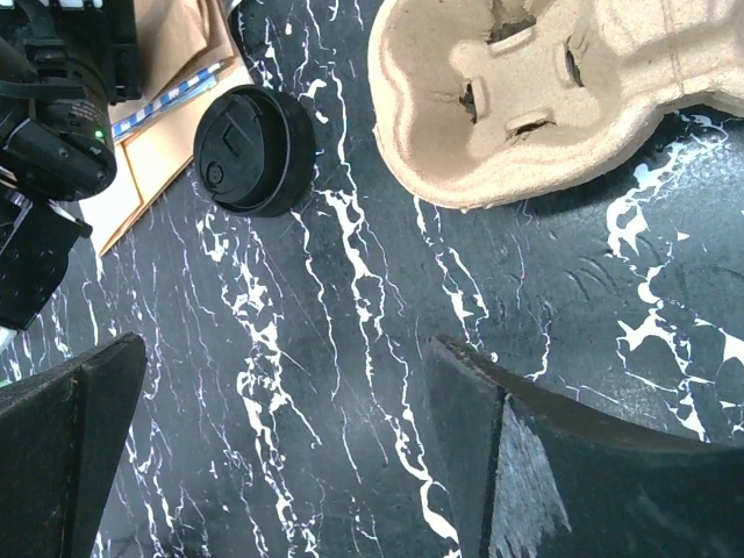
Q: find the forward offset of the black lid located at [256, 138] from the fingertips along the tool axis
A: 19.3 cm.
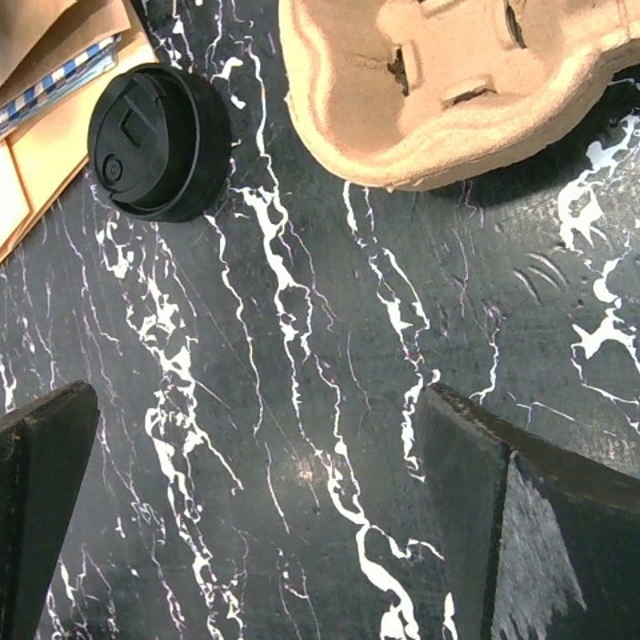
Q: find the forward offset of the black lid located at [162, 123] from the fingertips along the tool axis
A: 19.8 cm.
